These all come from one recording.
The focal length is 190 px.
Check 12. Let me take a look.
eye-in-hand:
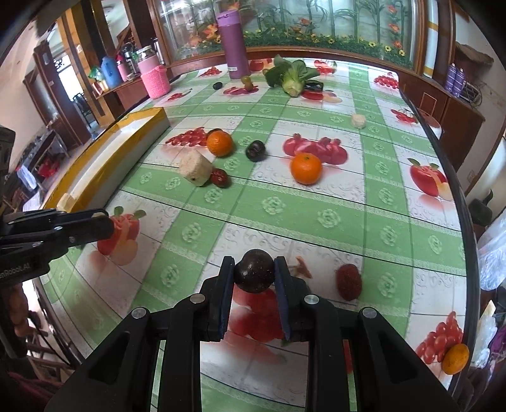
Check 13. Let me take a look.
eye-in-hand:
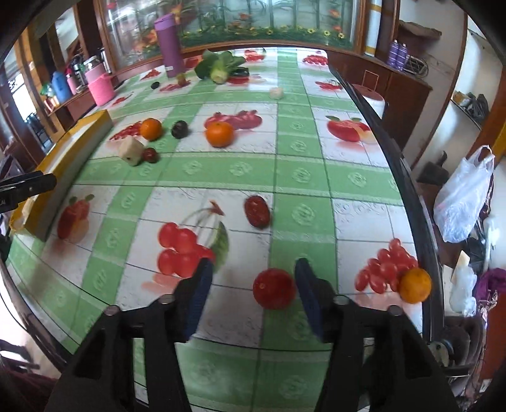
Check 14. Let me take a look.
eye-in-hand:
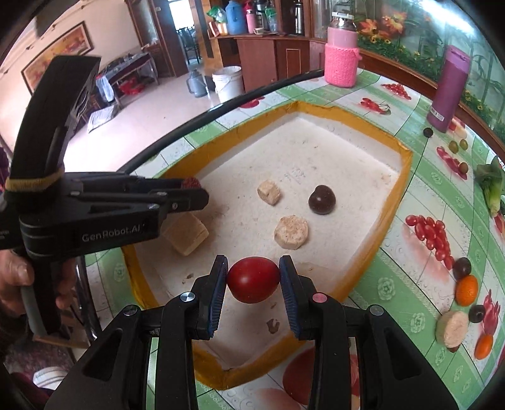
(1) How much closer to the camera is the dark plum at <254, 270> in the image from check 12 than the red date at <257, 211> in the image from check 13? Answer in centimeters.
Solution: 5.0cm
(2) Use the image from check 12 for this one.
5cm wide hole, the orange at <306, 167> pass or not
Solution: yes
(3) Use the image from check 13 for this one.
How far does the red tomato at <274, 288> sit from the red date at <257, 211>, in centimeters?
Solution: roughly 6.5cm
